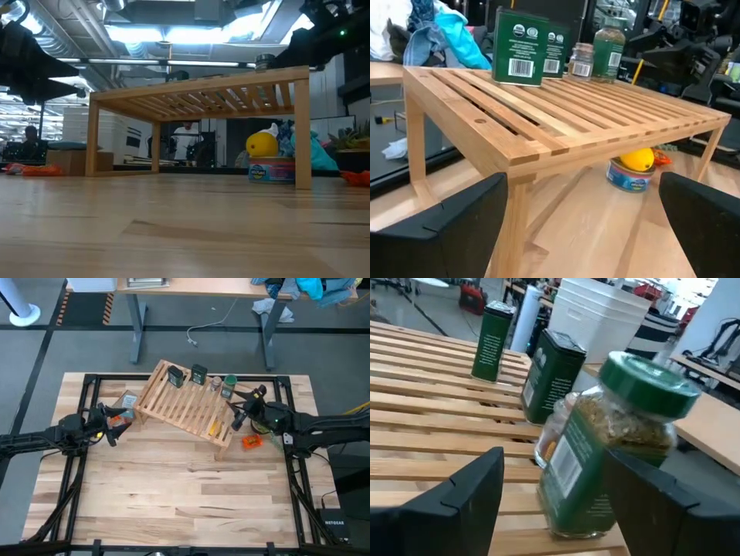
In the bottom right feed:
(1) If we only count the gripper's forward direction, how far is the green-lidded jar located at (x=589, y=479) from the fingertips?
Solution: about 14mm
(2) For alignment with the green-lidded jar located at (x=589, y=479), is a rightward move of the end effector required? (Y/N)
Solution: Y
